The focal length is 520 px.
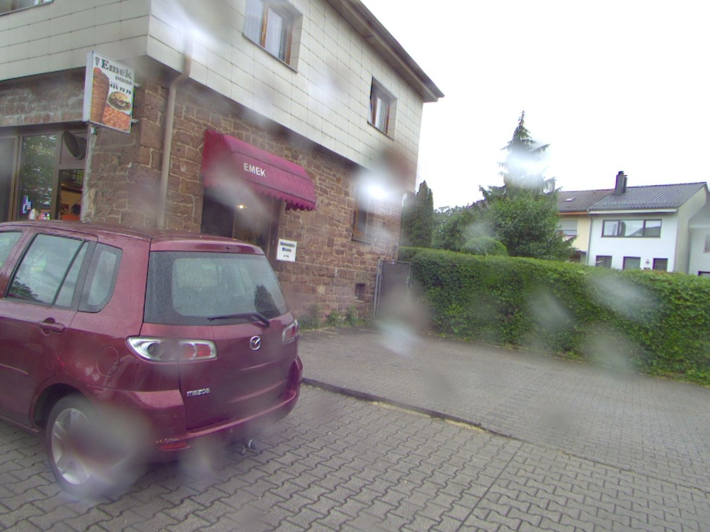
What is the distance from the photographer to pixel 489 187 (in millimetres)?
26645

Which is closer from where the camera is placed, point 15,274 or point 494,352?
point 15,274

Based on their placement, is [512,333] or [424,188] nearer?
[512,333]

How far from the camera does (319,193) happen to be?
11.6 m

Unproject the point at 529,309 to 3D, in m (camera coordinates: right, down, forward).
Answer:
(4.04, 0.97, 12.07)

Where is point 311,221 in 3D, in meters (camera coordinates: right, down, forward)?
(-0.95, -0.93, 11.47)

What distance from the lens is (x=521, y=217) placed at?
18349mm

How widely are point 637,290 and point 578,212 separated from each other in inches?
1262

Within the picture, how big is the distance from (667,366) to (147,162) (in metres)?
10.5

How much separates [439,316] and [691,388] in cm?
543

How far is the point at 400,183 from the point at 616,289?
6.20 metres

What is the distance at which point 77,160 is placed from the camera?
27.7 ft

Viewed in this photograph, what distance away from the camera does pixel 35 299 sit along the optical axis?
3.58m

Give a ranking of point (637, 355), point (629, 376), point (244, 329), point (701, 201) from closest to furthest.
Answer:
point (244, 329) < point (629, 376) < point (637, 355) < point (701, 201)

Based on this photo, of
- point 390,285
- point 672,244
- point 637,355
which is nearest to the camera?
point 637,355

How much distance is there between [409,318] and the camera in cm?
1357

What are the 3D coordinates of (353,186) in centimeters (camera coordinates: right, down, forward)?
(-3, -190, 1294)

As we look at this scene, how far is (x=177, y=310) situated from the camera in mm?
3065

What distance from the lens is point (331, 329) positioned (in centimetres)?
1170

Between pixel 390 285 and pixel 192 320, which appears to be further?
pixel 390 285

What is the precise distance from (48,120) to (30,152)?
133 centimetres

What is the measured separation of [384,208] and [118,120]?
837 cm

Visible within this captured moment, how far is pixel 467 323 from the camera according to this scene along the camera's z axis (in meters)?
12.7
